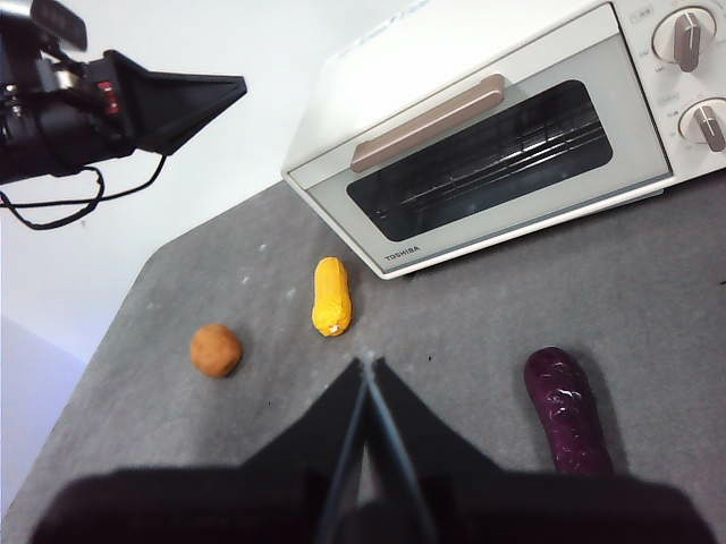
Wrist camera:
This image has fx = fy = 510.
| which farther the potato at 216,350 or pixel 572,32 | potato at 216,350 |
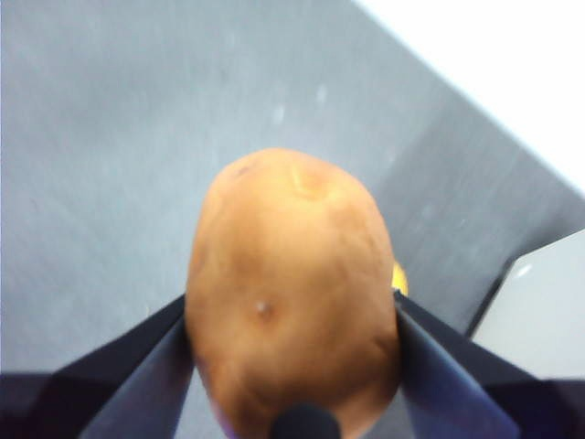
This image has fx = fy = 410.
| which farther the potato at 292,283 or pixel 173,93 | pixel 173,93 |
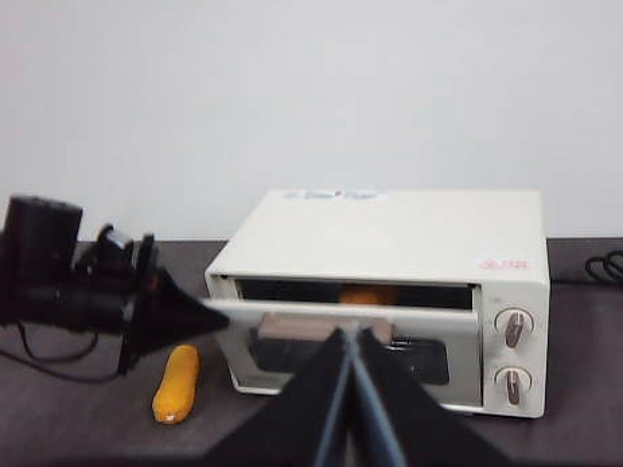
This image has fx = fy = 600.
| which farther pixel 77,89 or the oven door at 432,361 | pixel 77,89 |
